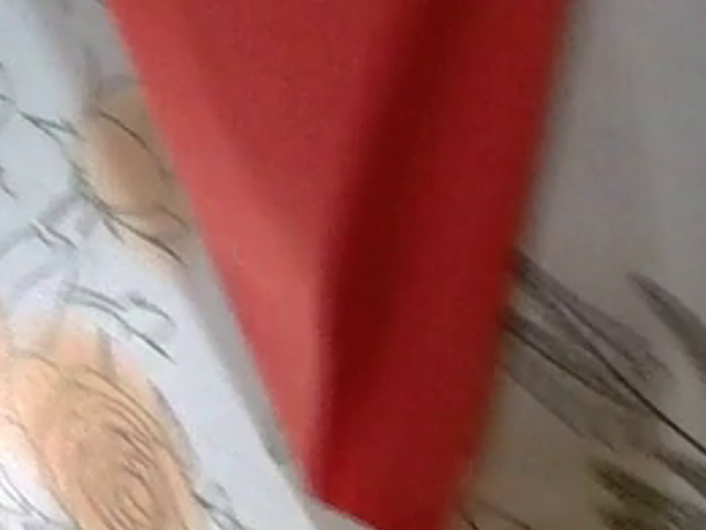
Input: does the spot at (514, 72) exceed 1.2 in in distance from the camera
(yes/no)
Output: Yes.
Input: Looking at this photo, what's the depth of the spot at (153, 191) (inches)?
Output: About 4.0 in.
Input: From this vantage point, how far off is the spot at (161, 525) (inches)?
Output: The camera is 4.6 in from the spot at (161, 525).
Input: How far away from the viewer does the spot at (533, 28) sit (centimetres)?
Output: Its depth is about 7.0 cm.
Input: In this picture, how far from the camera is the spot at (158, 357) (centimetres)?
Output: It's about 10.9 cm away.
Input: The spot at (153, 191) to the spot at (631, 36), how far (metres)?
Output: approx 0.052 m
